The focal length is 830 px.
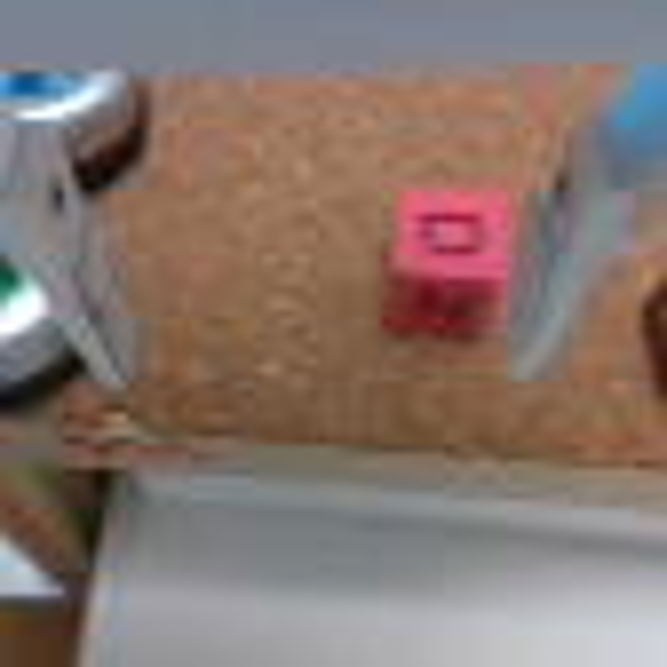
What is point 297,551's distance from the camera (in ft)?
1.153

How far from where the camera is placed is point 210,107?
0.320m

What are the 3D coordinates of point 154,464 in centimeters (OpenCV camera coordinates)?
(-6.3, 4.4, 28.0)

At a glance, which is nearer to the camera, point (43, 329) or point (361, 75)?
point (43, 329)

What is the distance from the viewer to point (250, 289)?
0.284 meters

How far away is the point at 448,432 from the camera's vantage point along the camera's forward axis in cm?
26.5

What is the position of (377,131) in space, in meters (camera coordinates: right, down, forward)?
(0.014, -0.078, 0.320)

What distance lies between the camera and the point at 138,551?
0.347m

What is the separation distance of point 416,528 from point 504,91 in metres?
0.185

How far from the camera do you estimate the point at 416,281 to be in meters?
0.254

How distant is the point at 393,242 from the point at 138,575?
0.596 ft

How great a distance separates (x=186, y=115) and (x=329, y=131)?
0.178ft

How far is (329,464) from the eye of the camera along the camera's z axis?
0.890 ft

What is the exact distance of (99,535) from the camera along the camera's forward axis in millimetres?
413

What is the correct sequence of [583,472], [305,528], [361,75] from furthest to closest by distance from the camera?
[305,528], [361,75], [583,472]

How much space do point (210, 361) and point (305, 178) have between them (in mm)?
81

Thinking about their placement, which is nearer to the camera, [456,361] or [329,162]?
[456,361]

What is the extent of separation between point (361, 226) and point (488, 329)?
5.9 cm

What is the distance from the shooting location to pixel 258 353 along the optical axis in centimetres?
27.3

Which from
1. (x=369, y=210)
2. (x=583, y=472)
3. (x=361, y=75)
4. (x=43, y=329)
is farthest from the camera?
(x=361, y=75)

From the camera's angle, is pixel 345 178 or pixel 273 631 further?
pixel 273 631

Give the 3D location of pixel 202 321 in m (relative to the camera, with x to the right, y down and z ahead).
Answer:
(-0.046, -0.004, 0.277)
